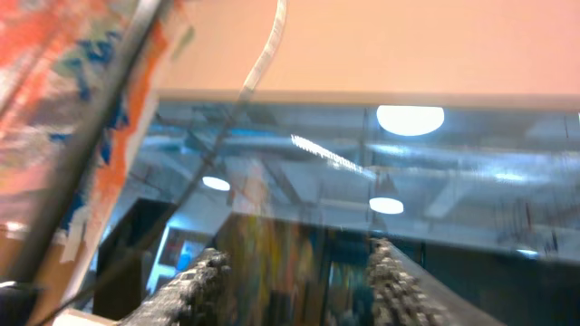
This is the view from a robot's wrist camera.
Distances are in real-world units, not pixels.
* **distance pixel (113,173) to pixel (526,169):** 2.188 m
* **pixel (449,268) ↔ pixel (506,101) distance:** 1.995 m
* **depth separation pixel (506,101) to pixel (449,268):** 1.527 m
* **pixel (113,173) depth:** 1.101 m
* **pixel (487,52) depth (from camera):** 0.964 m
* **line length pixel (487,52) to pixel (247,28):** 0.867 m
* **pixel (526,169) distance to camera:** 1.749 m
